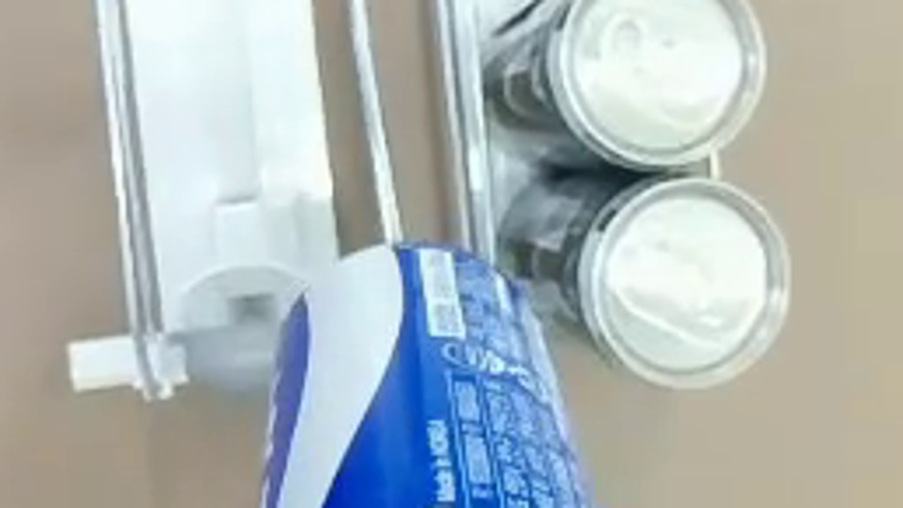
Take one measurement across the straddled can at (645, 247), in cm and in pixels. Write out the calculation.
True size ~ 5.1 cm
Opposite edges: (641, 375), (648, 179)
Size in the image = sqrt((648 - 641)**2 + (375 - 179)**2) = 196 px
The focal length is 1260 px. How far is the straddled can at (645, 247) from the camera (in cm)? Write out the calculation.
Distance from the camera = focal length * true size / size in the image = 1260 * 5.1 / 196 = 32.8 cm
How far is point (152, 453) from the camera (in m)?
0.460
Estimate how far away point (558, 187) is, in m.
0.393
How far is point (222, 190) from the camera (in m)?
0.442
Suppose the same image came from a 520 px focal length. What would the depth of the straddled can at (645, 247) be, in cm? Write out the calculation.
Distance from the camera = focal length * true size / size in the image = 520 * 5.1 / 196 = 13.5 cm
